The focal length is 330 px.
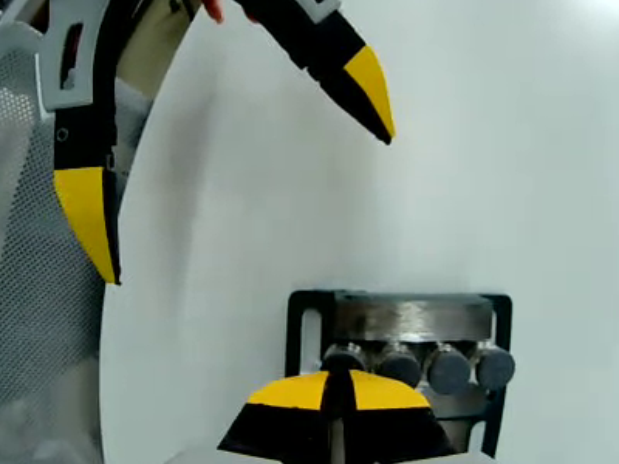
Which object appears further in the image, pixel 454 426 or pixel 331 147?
pixel 331 147

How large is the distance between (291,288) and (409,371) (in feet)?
0.308

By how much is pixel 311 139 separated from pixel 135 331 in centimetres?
18.6

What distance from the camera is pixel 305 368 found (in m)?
0.187

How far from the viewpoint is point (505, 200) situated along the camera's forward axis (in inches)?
7.37

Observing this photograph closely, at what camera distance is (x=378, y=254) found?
19.4 cm

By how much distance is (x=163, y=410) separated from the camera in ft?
0.643

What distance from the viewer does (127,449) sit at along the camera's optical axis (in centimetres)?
19.4

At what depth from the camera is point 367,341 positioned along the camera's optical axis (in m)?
0.146

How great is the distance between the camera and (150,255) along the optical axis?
21.6 cm

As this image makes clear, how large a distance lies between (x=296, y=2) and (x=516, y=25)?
22.9cm

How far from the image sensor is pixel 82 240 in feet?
0.337

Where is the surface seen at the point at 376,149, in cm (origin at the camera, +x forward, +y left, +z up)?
(20.5, -4.3, 5.4)

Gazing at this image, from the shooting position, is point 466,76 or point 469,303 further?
point 466,76

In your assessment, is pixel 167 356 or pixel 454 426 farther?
pixel 167 356

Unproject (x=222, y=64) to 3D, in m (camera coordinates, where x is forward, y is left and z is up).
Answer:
(0.236, 0.073, 0.135)

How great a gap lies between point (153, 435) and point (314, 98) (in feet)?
0.910

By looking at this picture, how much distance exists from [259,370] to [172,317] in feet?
0.226

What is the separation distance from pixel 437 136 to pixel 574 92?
0.147 metres

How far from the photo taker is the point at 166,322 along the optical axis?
206mm

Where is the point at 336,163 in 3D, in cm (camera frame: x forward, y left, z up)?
(20.7, -1.7, 4.4)
